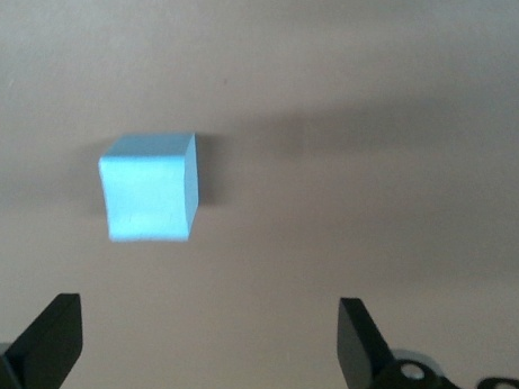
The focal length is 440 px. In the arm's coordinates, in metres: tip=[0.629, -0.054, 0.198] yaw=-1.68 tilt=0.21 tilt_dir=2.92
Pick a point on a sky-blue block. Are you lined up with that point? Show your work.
Sky-blue block: at (148, 170)
Where the gripper would land: (229, 166)
Offset right in the picture ≈ -0.053 m
Offset up in the picture ≈ 0.015 m
Picture right, in the arm's axes = (cos(yaw), sin(yaw)) = (cos(-1.68), sin(-1.68)) = (-0.109, -0.994)
Picture up, in the arm's axes = (-sin(yaw), cos(yaw)) = (0.994, -0.109)
Move = offset right × picture right + offset up × picture up = -0.053 × (-0.109, -0.994) + 0.015 × (0.994, -0.109) = (0.021, 0.051) m
Goal = tip + move = (0.629, -0.054) + (0.021, 0.051) = (0.650, -0.003) m
Distance to move = √(0.021² + 0.051²) = 0.055 m
Lined up (within 0.02 m)? 0.055 ≥ 0.02, so no
